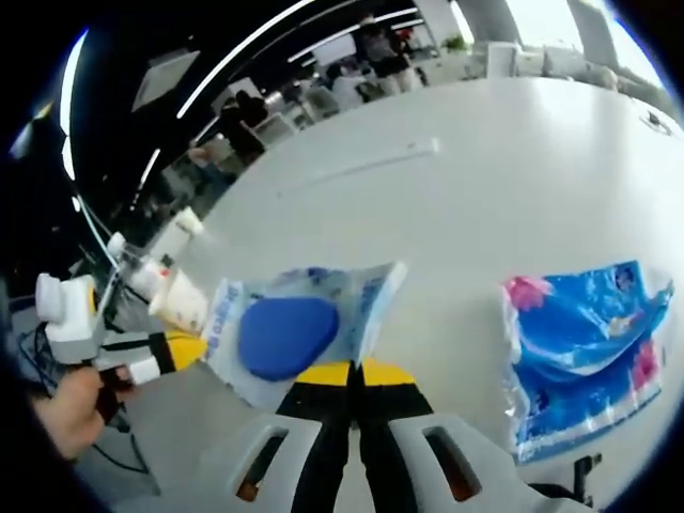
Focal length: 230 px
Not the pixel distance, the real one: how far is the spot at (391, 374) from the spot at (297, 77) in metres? Roughly 4.234 m.
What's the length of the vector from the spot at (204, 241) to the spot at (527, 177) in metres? Approximately 0.645 m.
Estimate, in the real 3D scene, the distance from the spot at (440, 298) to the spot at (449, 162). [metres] Best guess: 0.182 m.
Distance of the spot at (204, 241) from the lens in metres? The camera is 0.490 m from the spot at (204, 241).
